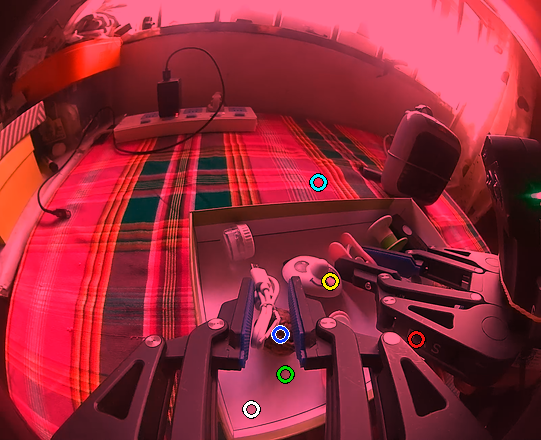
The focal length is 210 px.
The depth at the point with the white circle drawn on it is 8.8 cm.
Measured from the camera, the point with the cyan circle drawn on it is 25.0 cm away.
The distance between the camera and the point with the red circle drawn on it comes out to 6.9 cm.
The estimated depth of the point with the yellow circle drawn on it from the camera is 13.5 cm.
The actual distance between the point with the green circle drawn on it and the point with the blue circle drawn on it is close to 3.3 cm.
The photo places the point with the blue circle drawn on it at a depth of 10.2 cm.
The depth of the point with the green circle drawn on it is 10.6 cm.
